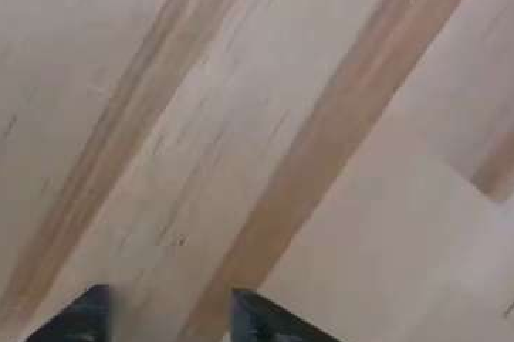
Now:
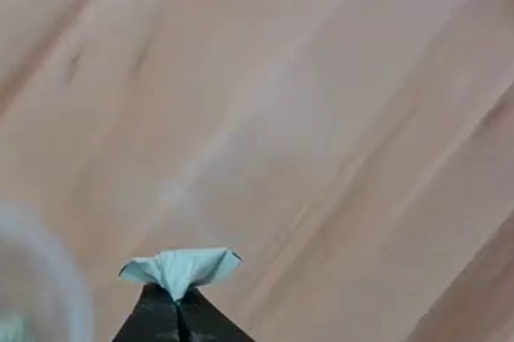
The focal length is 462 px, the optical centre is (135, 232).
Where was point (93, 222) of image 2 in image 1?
out of view
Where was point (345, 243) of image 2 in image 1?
out of view
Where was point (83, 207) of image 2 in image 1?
out of view
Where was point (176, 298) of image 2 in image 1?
on the gripper
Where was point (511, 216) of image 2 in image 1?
out of view
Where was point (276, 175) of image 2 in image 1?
out of view
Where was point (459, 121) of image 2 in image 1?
out of view
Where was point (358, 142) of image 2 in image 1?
out of view
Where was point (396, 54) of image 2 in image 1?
out of view
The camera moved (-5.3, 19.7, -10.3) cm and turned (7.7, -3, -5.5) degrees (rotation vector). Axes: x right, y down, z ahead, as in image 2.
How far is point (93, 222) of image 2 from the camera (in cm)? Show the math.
Match in image 1: out of view, so can't triangulate
Estimated depth ≈ 22.3 cm
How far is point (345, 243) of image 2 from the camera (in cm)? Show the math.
Match in image 1: out of view, so can't triangulate
Estimated depth ≈ 23.1 cm
